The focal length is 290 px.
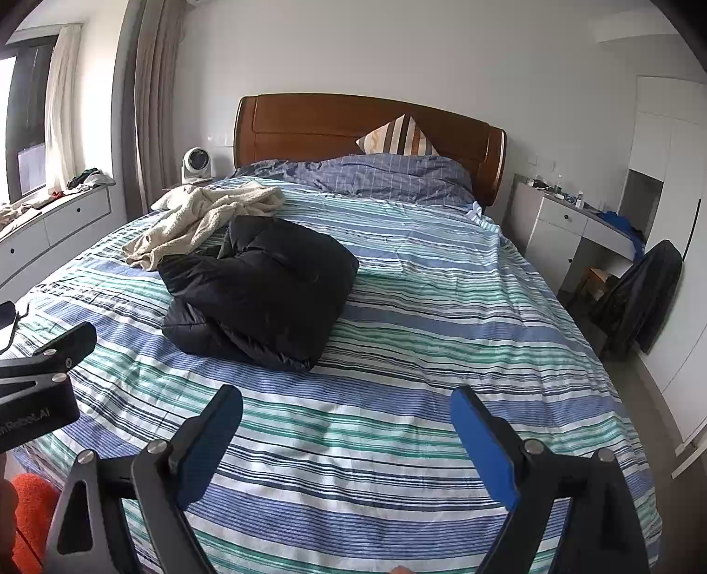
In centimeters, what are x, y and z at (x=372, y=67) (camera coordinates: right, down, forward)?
(13.6, -146.7, 149.3)

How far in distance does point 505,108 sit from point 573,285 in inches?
55.70

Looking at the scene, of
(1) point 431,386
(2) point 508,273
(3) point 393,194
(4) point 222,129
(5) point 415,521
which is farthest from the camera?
(4) point 222,129

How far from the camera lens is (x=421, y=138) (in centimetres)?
157.0

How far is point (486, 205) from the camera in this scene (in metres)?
1.757

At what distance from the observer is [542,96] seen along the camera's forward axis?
1415mm

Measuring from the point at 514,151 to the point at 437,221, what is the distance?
115.6 centimetres

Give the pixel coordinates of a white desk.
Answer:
(564, 227)

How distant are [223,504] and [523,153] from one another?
233.9cm

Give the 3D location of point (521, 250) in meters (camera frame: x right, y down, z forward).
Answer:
(1.095, -0.252, 1.630)

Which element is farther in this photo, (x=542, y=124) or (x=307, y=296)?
(x=542, y=124)

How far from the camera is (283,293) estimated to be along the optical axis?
0.383 meters

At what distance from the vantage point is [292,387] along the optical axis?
363mm

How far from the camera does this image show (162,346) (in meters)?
0.383

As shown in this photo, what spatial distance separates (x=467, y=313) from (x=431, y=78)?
172.9 cm

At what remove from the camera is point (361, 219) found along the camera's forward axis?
3.560 feet

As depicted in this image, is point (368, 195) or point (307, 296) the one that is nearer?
point (307, 296)

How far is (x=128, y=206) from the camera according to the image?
165.0cm
